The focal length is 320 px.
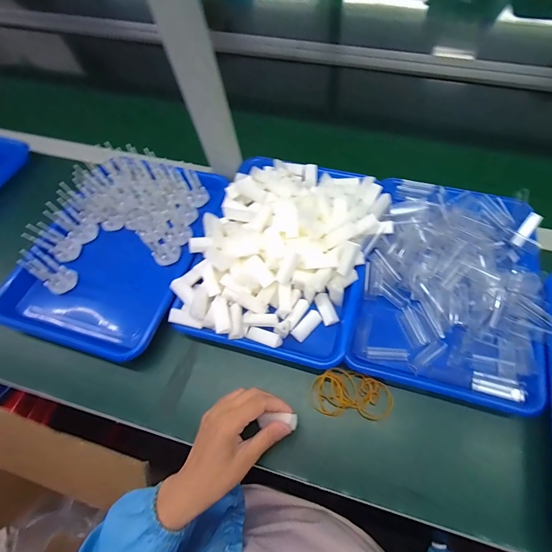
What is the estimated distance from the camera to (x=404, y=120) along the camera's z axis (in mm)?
1077

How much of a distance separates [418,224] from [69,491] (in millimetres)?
887

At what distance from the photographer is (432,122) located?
1033 mm

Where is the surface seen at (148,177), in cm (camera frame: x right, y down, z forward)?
(-20.7, -16.4, 55.7)

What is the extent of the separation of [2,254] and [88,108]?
0.662m

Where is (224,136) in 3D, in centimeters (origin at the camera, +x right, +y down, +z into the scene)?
(-7.9, -22.7, 52.8)

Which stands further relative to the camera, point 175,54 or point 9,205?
point 9,205

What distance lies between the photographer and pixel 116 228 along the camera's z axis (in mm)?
569

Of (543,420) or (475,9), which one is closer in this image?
(543,420)

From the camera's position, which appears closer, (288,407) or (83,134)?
(288,407)

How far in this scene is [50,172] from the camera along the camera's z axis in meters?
0.681

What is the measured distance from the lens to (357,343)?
0.428 meters

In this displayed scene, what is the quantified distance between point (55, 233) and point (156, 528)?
1.422ft

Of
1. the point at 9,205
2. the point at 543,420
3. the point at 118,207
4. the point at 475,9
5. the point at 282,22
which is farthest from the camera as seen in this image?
the point at 282,22

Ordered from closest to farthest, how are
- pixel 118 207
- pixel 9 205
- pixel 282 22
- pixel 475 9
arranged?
pixel 118 207 → pixel 9 205 → pixel 475 9 → pixel 282 22

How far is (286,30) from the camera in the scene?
4.742 ft

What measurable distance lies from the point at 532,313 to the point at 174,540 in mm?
480

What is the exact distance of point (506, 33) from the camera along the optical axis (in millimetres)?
1045

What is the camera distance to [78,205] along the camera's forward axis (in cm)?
55.8

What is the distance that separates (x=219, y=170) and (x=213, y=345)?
0.300 meters

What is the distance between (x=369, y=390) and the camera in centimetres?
39.8

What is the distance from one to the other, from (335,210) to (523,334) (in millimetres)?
298

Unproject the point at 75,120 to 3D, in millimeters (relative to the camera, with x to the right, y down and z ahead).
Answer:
(-627, -495, 1088)
